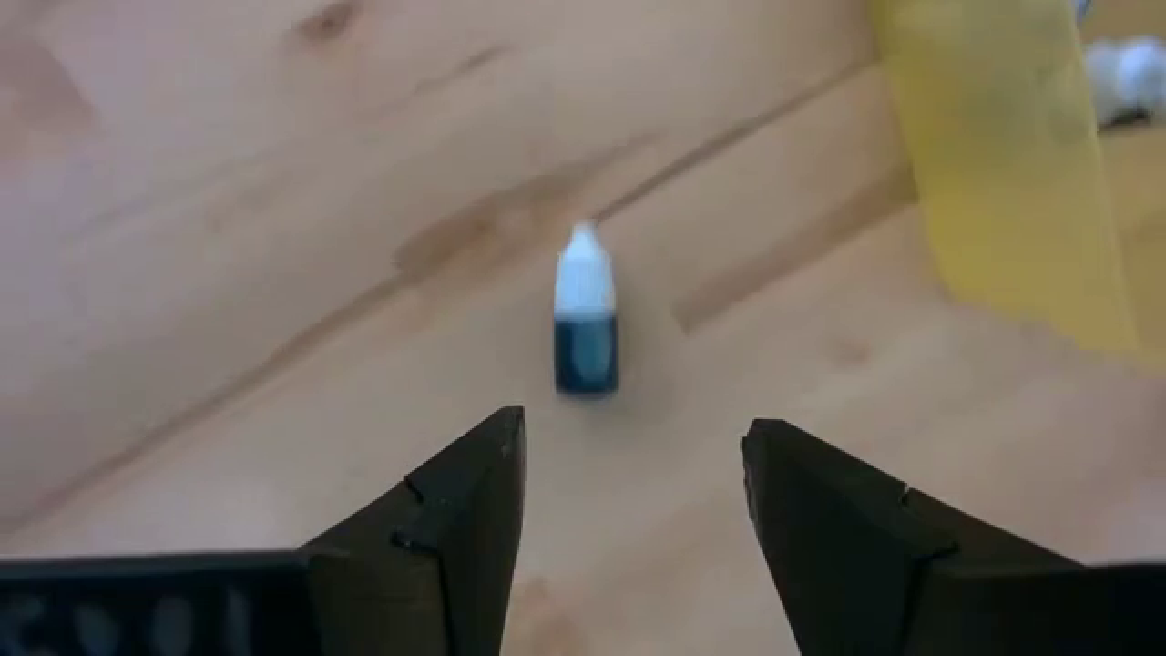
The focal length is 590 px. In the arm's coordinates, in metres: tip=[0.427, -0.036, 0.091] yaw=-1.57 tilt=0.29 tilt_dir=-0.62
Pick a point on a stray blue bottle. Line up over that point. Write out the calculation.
Stray blue bottle: pixel (583, 336)
Spot straight below the gripper: (589, 378)
Gap right in the picture ≈ -0.001 m
Gap up in the picture ≈ 0.012 m
Picture right, in the arm's axes = (cos(yaw), sin(yaw)) = (cos(-1.57), sin(-1.57)) = (0.001, -1.000)
Picture up, in the arm's axes = (-sin(yaw), cos(yaw)) = (1.000, 0.001)
Move = gap right × picture right + gap up × picture up = -0.001 × (0.001, -1.000) + 0.012 × (1.000, 0.001) = (0.012, 0.001) m
New position = tip + move = (0.427, -0.036) + (0.012, 0.001) = (0.439, -0.035) m
Distance to move = √(0.012² + 0.001²) = 0.012 m
Lined up already (within 0.02 m)? 0.012 < 0.02, so yes
